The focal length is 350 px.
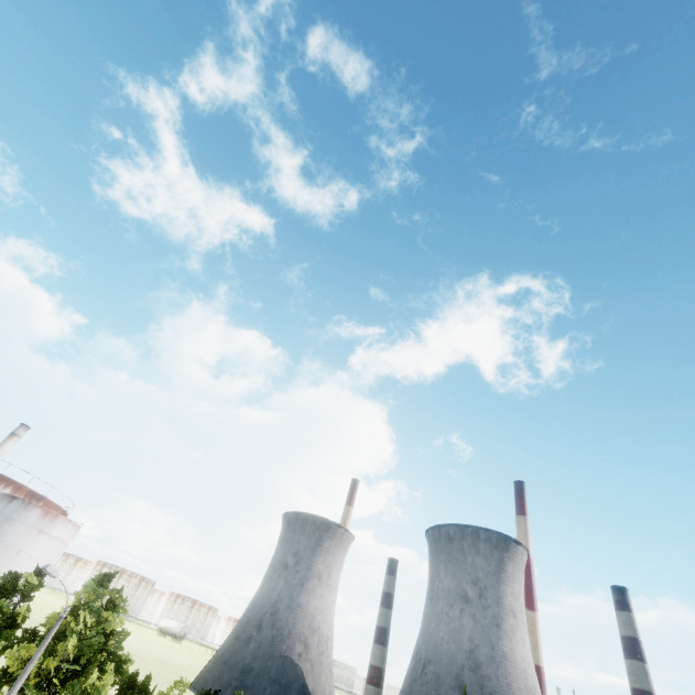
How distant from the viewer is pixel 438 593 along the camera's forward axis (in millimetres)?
78478

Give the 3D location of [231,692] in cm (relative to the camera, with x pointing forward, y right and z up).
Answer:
(7620, -2518, -7542)

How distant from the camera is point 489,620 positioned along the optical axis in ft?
233

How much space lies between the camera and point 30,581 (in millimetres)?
28964

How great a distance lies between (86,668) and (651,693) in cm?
8921

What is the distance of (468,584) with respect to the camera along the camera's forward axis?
76.2m

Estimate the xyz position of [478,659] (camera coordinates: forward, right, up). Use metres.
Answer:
(66.22, 24.79, -59.06)

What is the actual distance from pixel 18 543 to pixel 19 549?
2.58 ft

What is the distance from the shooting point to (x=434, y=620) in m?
74.9

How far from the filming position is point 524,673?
66.3 meters

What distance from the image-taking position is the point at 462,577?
77592 millimetres

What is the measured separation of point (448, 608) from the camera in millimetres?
74541

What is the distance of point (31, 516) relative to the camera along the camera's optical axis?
52.4 m

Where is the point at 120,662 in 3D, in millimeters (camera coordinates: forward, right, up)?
(26049, -16913, -23579)

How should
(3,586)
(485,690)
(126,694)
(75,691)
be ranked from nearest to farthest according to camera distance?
1. (126,694)
2. (75,691)
3. (3,586)
4. (485,690)

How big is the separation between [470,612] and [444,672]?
1152 centimetres

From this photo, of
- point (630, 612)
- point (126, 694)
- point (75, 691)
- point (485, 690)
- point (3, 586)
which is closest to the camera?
point (126, 694)

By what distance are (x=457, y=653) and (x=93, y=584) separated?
73.0 metres

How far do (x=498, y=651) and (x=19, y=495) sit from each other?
347 ft

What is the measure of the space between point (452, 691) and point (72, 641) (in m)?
71.4

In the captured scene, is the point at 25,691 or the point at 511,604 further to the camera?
the point at 511,604

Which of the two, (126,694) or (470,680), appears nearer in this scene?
(126,694)
